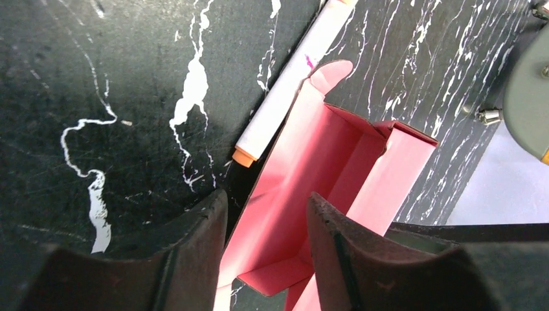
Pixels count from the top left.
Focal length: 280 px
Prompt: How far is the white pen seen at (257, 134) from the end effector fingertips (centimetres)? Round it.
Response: That's about 3 cm.

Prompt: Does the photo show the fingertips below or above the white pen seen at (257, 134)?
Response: The fingertips appear below the white pen seen at (257, 134) in the photo.

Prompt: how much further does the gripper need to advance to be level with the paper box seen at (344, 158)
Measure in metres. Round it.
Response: Roughly 0.03 m.

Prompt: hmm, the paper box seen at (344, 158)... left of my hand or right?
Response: My answer: right.

